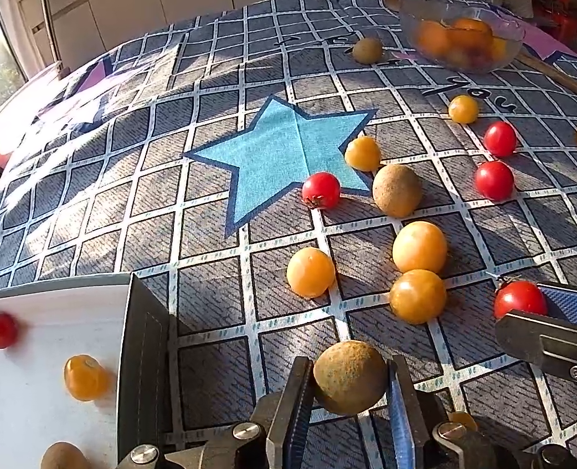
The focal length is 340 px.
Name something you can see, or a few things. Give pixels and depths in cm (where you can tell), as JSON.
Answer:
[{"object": "white tray", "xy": [14, 425]}, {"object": "round brown fruit", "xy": [349, 387], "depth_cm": 9.6}, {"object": "cloth", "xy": [286, 154], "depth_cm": 21.3}]

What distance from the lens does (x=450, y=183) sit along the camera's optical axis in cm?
18.1

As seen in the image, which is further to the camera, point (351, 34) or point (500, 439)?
point (351, 34)

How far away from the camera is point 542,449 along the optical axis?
51 mm

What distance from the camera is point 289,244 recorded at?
0.171 m

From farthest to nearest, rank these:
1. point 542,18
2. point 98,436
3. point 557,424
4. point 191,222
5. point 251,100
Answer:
point 542,18, point 251,100, point 191,222, point 98,436, point 557,424

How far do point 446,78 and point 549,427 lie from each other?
274 mm

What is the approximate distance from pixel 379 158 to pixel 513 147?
0.091 m

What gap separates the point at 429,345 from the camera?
129 mm

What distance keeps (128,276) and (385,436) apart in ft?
0.399

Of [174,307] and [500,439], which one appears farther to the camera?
[174,307]

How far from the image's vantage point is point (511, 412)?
0.103m

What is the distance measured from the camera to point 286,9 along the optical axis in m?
0.400

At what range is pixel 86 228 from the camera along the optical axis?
0.208m

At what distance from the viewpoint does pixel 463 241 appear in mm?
155

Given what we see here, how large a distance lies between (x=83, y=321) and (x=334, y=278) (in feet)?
0.444

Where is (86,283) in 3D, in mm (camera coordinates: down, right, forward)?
(19, -95, 138)

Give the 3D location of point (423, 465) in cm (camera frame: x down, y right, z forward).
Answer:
(5.3, 2.9, 6.1)
